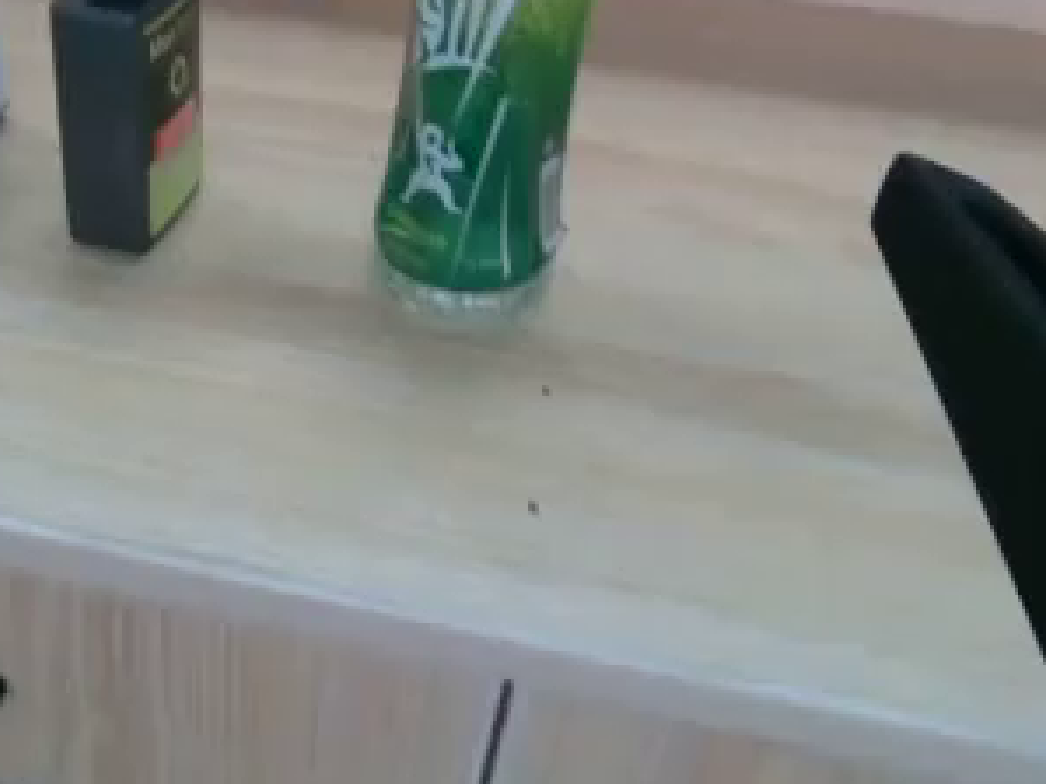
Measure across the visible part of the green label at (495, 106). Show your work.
Physical span ≈ 5.8 cm
Edge pixels: (398, 92), (568, 118)
Span in pixels = √((568 - 398)² + (118 - 92)²) = 172 px
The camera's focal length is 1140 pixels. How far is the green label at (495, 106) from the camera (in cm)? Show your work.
Distance from the camera = focal length × physical span / span in pixels = 1140 × 5.8 / 172 = 38.4 cm
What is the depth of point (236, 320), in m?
0.43
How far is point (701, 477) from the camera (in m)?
0.38
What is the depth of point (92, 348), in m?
0.42
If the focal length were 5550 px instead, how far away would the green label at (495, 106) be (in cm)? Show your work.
Distance from the camera = focal length × physical span / span in pixels = 5550 × 5.8 / 172 = 187.2 cm
